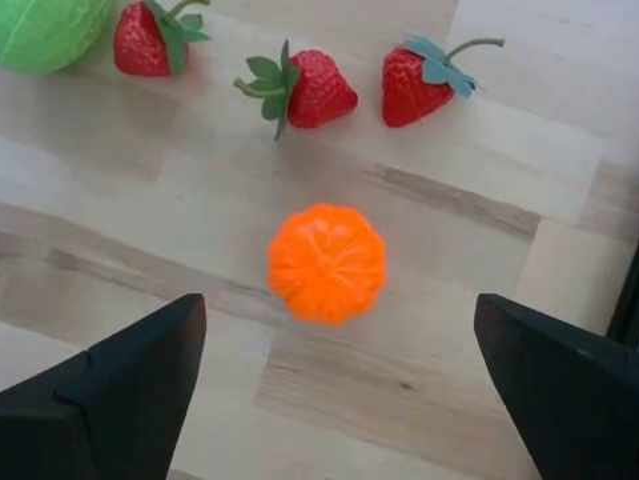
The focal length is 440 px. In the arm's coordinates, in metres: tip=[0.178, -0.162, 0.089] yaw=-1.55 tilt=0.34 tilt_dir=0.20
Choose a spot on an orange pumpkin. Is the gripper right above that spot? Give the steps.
Orange pumpkin: at (328, 247)
Where the gripper would land: (349, 281)
Offset right in the image ≈ -0.009 m
Offset up in the image ≈ 0.013 m
Image right, in the arm's axes = (cos(yaw), sin(yaw)) = (cos(-1.55), sin(-1.55)) = (0.021, -1.000)
Image up, in the arm's axes = (-sin(yaw), cos(yaw)) = (1.000, 0.021)
Move = offset right × image right + offset up × image up = -0.009 × (0.021, -1.000) + 0.013 × (1.000, 0.021) = (0.013, 0.009) m
New position = tip + move = (0.178, -0.162) + (0.013, 0.009) = (0.191, -0.153) m
Distance to move = √(0.013² + 0.009²) = 0.016 m
Lined up (within 0.02 m)? 0.016 < 0.02, so yes
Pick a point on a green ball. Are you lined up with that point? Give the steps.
Green ball: at (35, 34)
Where the gripper would land: (349, 281)
Offset right in the image ≈ -0.126 m
Offset up in the image ≈ 0.099 m
Image right, in the arm's axes = (cos(yaw), sin(yaw)) = (cos(-1.55), sin(-1.55)) = (0.021, -1.000)
Image up, in the arm's axes = (-sin(yaw), cos(yaw)) = (1.000, 0.021)
Move = offset right × image right + offset up × image up = -0.126 × (0.021, -1.000) + 0.099 × (1.000, 0.021) = (0.096, 0.128) m
New position = tip + move = (0.178, -0.162) + (0.096, 0.128) = (0.274, -0.034) m
Distance to move = √(0.096² + 0.128²) = 0.160 m
Lined up (within 0.02 m)? 0.160 ≥ 0.02, so no
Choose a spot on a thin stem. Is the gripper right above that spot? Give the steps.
Thin stem: at (475, 42)
Where the gripper would land: (349, 281)
Offset right in the image ≈ 0.059 m
Offset up in the image ≈ 0.110 m
Image right, in the arm's axes = (cos(yaw), sin(yaw)) = (cos(-1.55), sin(-1.55)) = (0.021, -1.000)
Image up, in the arm's axes = (-sin(yaw), cos(yaw)) = (1.000, 0.021)
Move = offset right × image right + offset up × image up = 0.059 × (0.021, -1.000) + 0.110 × (1.000, 0.021) = (0.111, -0.057) m
New position = tip + move = (0.178, -0.162) + (0.111, -0.057) = (0.289, -0.219) m
Distance to move = √(0.111² + (-0.057)²) = 0.125 m
Lined up (within 0.02 m)? 0.125 ≥ 0.02, so no
